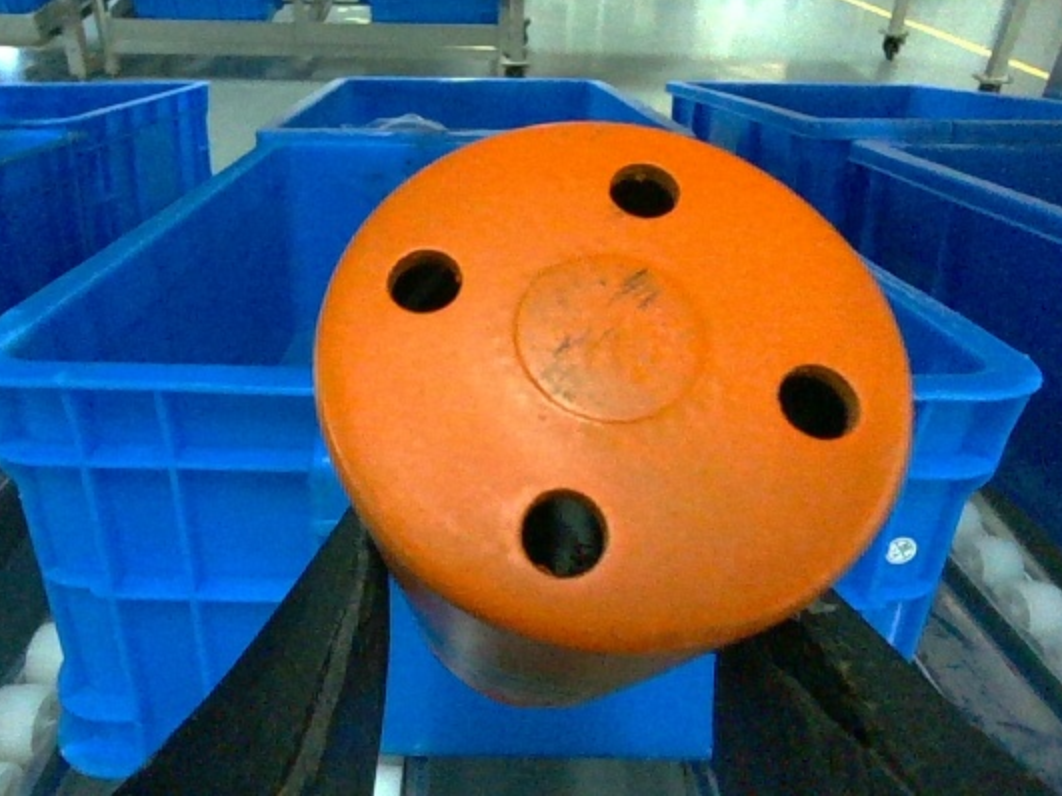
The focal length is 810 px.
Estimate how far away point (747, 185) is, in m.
0.07
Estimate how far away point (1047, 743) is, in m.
0.31
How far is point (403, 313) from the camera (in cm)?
6.5
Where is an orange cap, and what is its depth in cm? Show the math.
Position in the image: (615, 389)
Endpoints: (361, 514), (862, 264)
Apparent span = sqrt((862 - 361)^2 + (514 - 264)^2) = 560 px
Real span: about 4.6 cm
Distance from the camera = focal length * real span / apparent span = 810 * 4.6 / 560 = 6.7 cm
